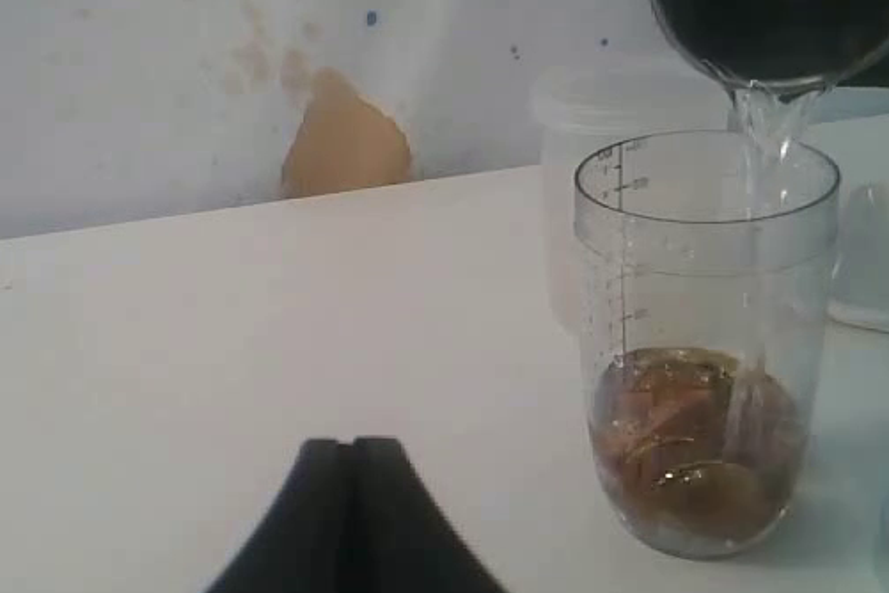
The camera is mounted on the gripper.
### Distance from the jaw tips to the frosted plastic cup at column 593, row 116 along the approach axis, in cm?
around 31.3 centimetres

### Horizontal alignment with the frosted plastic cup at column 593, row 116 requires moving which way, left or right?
right

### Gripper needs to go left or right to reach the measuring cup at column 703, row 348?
right

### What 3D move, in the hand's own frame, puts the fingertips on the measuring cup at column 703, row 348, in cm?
12.1 centimetres right, 6.1 centimetres down, 16.2 centimetres forward

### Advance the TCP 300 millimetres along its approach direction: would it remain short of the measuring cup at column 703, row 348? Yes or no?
no

